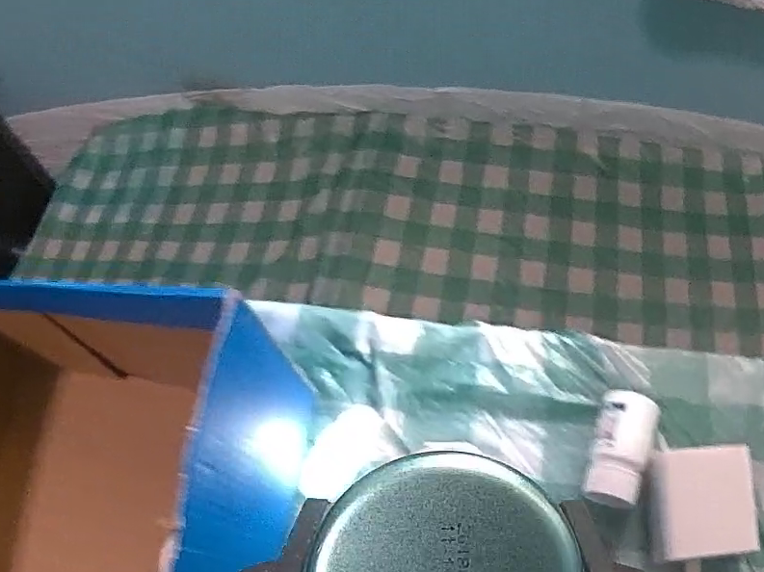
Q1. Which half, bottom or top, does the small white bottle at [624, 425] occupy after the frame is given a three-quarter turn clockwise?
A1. Top

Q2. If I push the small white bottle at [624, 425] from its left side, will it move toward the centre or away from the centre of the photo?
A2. Away from the centre

